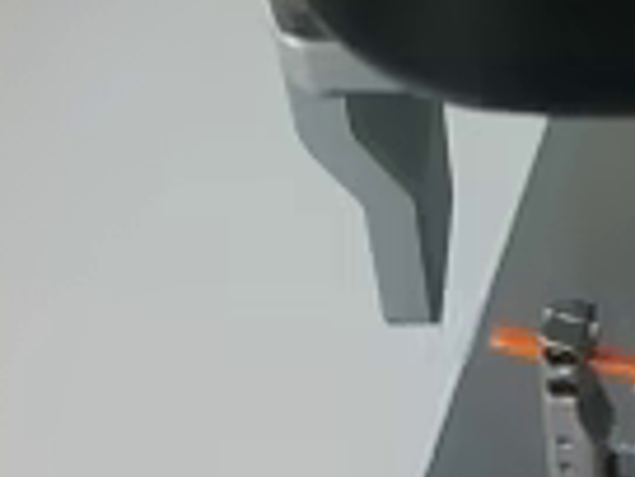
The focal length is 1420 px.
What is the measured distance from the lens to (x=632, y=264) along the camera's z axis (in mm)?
385

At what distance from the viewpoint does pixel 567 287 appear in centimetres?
38.4

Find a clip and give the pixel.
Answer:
(613, 371)

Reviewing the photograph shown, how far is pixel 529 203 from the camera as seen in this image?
40.8cm

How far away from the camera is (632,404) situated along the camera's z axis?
0.356 metres
